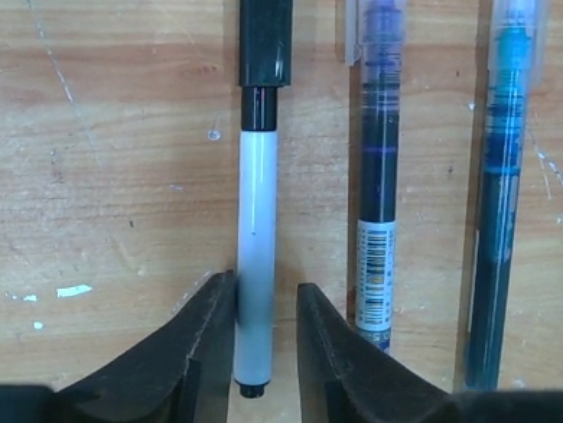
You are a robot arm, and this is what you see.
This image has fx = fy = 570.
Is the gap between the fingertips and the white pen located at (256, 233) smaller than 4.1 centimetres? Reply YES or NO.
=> YES
